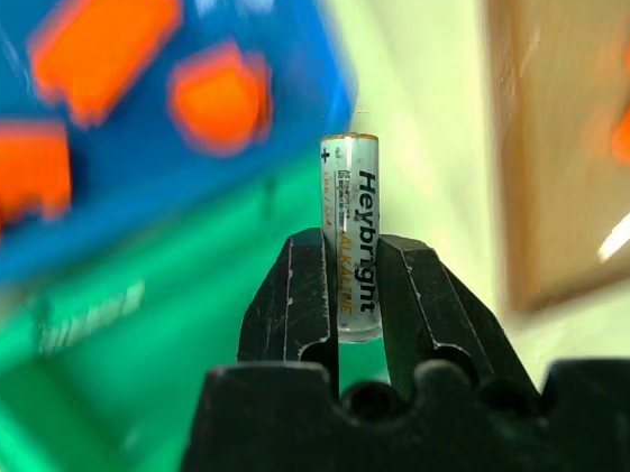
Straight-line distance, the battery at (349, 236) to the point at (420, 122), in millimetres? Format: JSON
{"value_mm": 172}
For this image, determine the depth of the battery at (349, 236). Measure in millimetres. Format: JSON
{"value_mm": 103}
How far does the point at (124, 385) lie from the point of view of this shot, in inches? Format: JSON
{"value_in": 7.8}
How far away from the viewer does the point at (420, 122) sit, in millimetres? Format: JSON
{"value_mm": 254}
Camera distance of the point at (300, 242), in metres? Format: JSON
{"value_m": 0.097}
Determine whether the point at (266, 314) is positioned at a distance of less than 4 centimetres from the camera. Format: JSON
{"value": false}
